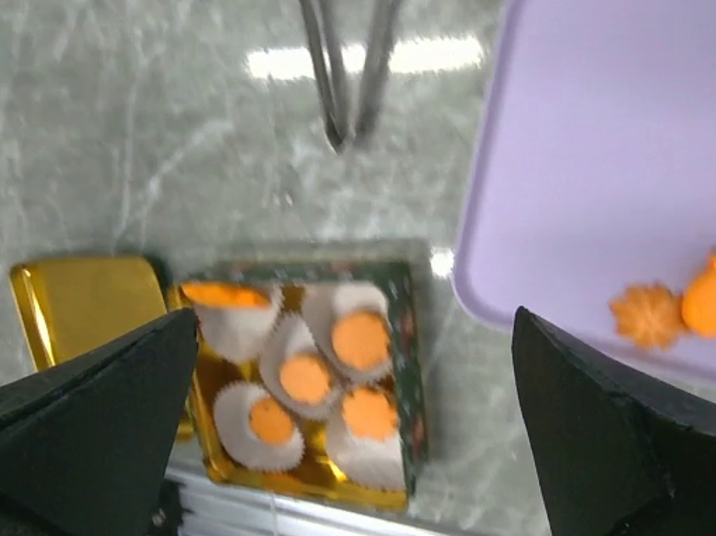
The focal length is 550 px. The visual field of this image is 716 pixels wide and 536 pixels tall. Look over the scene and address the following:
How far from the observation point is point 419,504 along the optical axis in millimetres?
439

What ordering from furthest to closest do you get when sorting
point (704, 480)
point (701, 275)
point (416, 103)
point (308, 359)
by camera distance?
point (308, 359) → point (416, 103) → point (701, 275) → point (704, 480)

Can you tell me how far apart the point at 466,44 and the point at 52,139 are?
0.36 metres

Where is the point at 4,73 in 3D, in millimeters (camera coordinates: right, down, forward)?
(-300, -166, 469)

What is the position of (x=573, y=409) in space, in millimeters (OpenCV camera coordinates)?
(40, 26, 102)

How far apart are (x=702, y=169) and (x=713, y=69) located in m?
0.05

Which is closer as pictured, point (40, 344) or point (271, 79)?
point (271, 79)

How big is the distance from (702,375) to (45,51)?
0.54m

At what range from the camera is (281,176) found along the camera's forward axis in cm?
40.0

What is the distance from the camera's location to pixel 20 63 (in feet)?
1.51

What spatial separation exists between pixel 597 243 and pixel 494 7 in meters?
0.15

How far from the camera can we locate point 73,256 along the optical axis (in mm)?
500

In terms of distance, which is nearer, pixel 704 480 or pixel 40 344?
pixel 704 480

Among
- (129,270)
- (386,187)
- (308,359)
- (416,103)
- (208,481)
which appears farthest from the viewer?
(208,481)

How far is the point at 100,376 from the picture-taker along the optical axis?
101 mm

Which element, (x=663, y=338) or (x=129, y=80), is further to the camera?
(x=129, y=80)

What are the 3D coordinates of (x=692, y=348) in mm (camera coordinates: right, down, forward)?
(204, 49, 329)

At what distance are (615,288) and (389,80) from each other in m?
0.19

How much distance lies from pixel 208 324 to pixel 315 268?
114 millimetres

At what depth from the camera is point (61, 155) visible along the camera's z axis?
1.547 feet

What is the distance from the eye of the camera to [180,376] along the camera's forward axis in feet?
0.46

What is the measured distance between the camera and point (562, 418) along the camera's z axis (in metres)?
0.11

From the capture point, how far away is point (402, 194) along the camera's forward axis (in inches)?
14.61
